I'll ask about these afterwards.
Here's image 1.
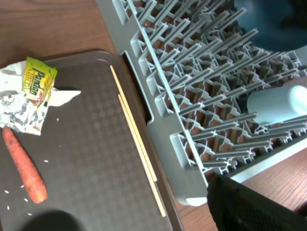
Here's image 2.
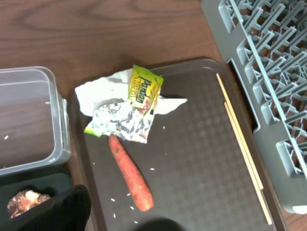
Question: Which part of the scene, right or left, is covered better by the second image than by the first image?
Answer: left

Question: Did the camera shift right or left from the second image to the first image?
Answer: right

